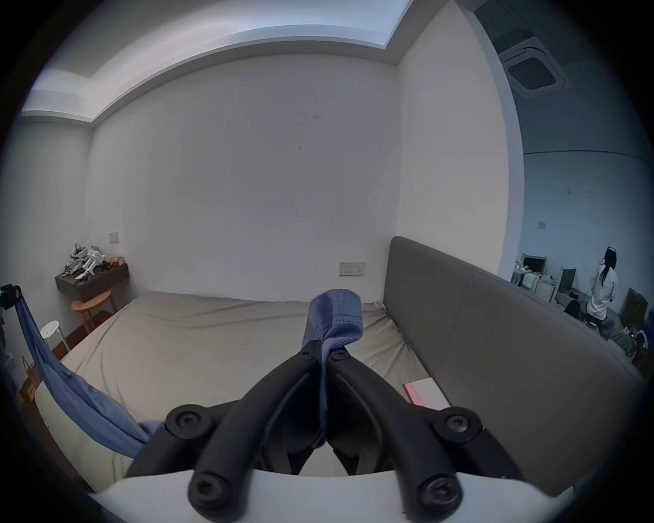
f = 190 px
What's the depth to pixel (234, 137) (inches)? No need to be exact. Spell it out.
thirty-nine inches
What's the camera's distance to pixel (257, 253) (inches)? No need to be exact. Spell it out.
forty-eight inches
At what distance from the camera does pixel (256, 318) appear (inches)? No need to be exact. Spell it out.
forty-three inches
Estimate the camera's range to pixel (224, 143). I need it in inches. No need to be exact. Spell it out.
thirty-nine inches
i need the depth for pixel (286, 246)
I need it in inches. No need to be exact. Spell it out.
forty-eight inches
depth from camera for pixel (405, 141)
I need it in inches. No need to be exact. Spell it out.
forty inches
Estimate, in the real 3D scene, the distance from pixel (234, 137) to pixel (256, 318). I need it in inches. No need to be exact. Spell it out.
forty-six inches
